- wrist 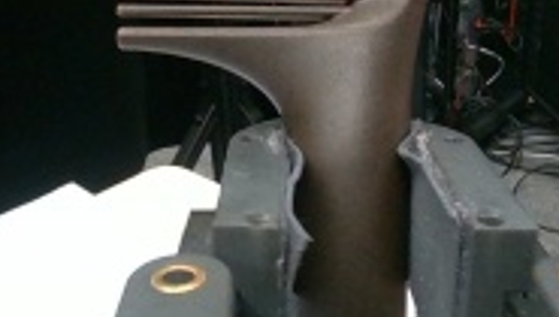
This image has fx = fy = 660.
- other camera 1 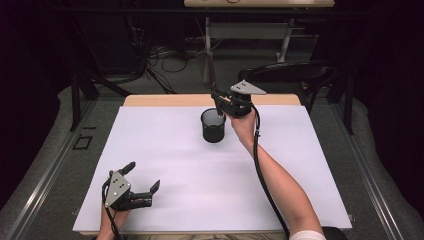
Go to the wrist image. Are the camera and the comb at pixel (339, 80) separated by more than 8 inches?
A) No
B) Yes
A) No
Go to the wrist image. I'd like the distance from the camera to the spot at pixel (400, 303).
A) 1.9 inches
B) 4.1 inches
B) 4.1 inches
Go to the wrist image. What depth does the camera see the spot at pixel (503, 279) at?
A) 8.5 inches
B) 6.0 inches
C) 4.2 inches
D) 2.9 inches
D) 2.9 inches
